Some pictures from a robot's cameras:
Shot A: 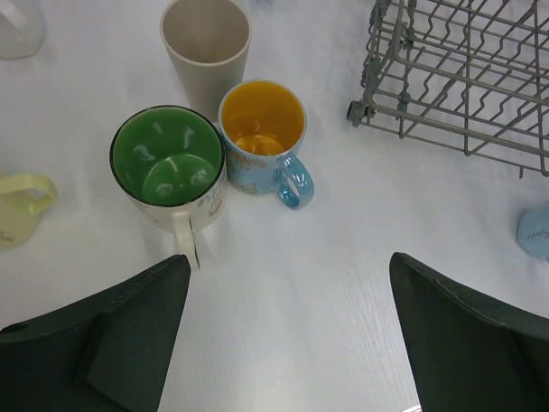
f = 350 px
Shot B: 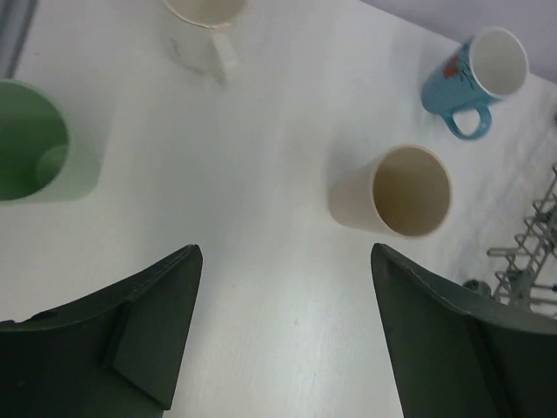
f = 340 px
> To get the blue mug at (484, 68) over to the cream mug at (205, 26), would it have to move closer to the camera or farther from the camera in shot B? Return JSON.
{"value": "closer"}
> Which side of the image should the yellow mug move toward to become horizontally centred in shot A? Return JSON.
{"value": "right"}
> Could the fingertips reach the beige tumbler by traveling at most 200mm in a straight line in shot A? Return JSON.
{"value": false}
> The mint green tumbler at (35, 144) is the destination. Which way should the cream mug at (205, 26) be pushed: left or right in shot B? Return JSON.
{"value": "left"}
